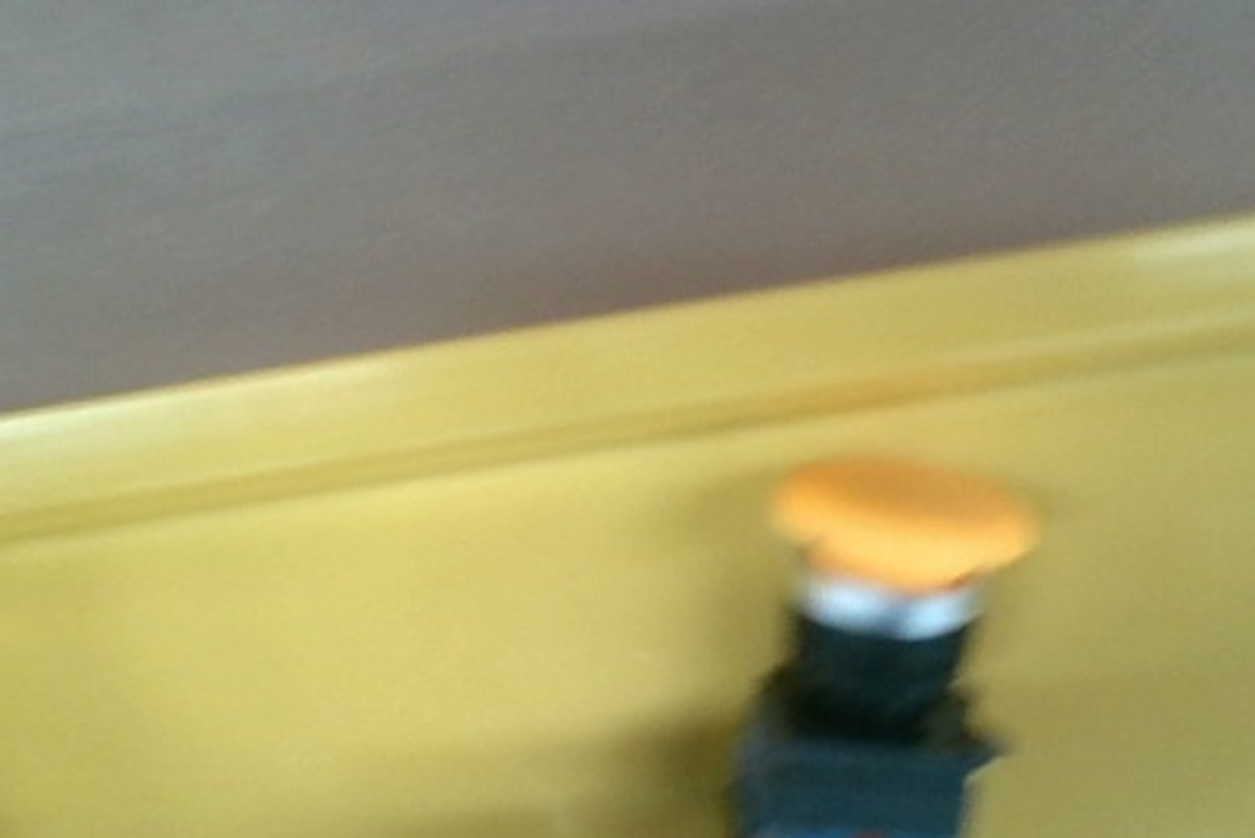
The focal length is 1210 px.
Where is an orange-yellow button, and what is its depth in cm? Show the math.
Location: (898, 524)
Opposite edges: (776, 496), (1022, 552)
Size in the image = √((1022 − 776)² + (552 − 496)²) = 252 px
Actual size ≈ 3.6 cm
Distance = focal length × actual size / size in the image = 1210 × 3.6 / 252 = 17.3 cm
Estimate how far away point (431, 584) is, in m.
0.204
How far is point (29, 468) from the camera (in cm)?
17.1
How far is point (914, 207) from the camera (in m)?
0.191
